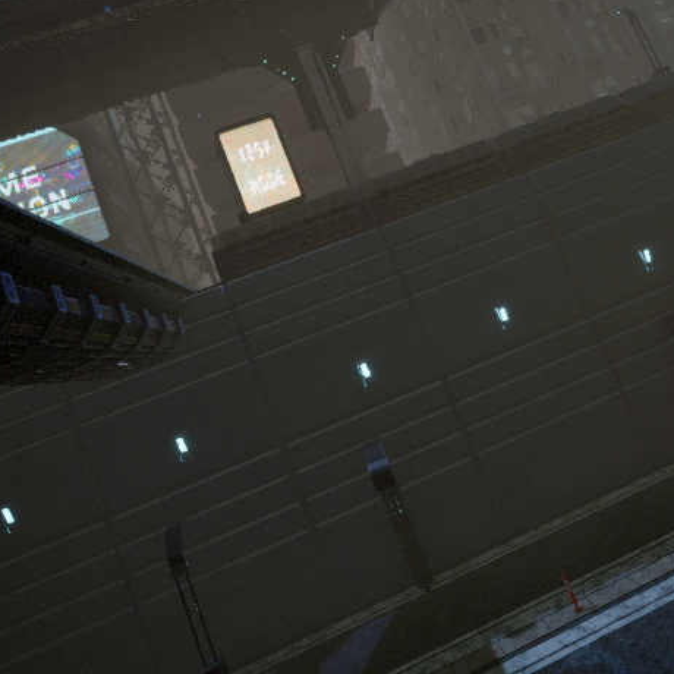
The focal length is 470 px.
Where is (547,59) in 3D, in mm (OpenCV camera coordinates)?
(14072, -18601, 28591)

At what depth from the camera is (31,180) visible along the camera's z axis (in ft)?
91.8

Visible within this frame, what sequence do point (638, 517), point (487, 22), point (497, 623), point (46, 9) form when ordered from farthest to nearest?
point (487, 22), point (46, 9), point (638, 517), point (497, 623)

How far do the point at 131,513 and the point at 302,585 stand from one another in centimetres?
608

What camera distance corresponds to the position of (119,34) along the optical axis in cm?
1879

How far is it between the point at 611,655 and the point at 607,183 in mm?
15048

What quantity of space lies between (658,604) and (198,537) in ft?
43.3

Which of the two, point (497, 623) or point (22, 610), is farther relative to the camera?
point (22, 610)

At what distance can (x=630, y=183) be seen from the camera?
1688 centimetres

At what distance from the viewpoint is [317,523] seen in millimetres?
16537

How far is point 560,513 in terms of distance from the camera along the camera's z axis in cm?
1648

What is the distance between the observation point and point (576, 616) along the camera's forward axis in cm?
1144

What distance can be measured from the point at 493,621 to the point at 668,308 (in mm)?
12535

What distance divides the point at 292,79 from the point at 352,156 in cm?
497

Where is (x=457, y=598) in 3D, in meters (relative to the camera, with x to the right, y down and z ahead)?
(3.71, 7.77, 14.46)

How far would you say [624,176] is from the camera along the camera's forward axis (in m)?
16.7

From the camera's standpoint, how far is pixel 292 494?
1647 cm

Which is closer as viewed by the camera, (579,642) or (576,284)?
(579,642)

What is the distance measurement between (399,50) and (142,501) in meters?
34.8

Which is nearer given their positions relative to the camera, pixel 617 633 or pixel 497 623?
pixel 617 633

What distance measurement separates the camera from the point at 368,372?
1672cm

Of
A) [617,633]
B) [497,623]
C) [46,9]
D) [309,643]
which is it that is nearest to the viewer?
[617,633]

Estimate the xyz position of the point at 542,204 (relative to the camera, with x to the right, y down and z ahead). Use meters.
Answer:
(7.87, -5.08, 16.76)
